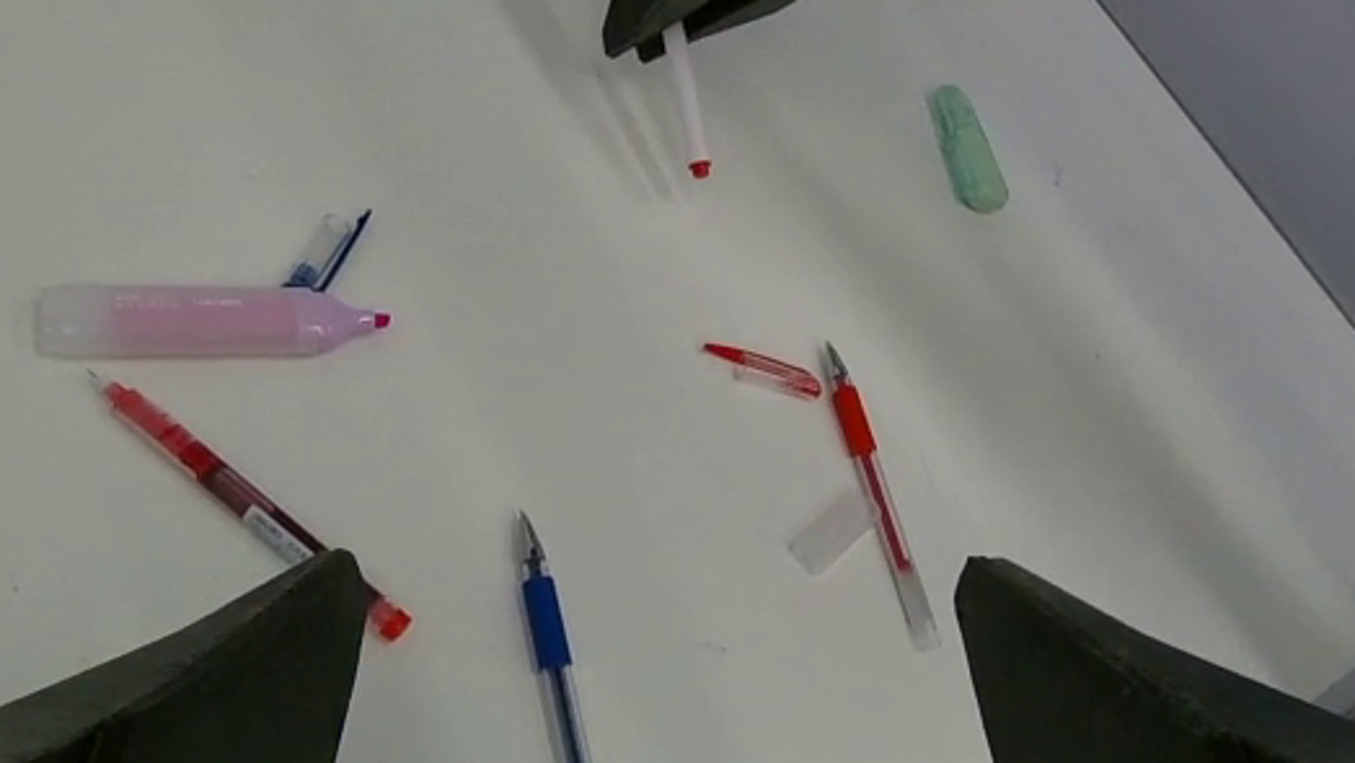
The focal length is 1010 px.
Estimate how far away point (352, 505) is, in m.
0.318
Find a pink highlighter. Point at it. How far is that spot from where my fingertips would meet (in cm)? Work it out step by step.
Where the fingertips would meet: pixel (671, 590), depth ~ 14.9 cm
Pink highlighter: pixel (86, 322), depth ~ 30.4 cm
Ahead = object depth - fingertip depth = 30.4 - 14.9 = 15.5 cm
Right of the fingertips ~ -18.0 cm
Down from the fingertips ~ -6.1 cm
Distance = sqrt(ahead**2 + right**2 + down**2) = sqrt(15.5**2 + (-18.0)**2 + (-6.1)**2) = 24.5 cm
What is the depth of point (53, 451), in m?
0.291
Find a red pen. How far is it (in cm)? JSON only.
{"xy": [849, 404], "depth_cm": 41.4}
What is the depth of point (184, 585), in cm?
28.7
